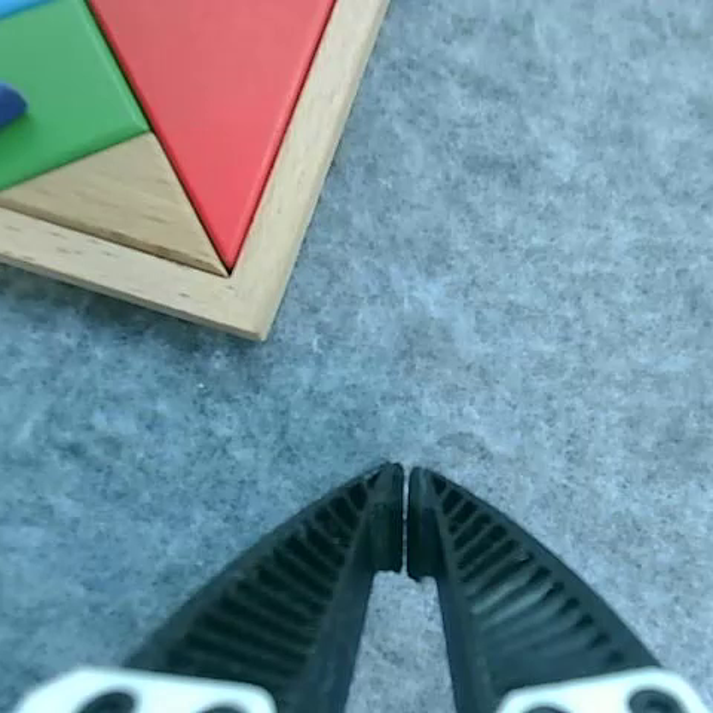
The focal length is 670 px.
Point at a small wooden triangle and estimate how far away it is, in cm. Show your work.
Location: (119, 193)
Opposite edges: (107, 238), (138, 137)
Span in the image = sqrt((138 - 107)**2 + (238 - 137)**2) = 106 px
Real span ~ 2.2 cm
Depth = focal length * real span / span in the image = 670 * 2.2 / 106 = 13.9 cm
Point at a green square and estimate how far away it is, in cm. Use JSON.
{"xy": [46, 51], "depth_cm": 13.6}
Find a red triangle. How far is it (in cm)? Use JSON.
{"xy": [214, 67], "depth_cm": 14.1}
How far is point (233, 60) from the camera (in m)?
0.142
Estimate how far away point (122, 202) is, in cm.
13.4
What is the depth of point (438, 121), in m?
0.159
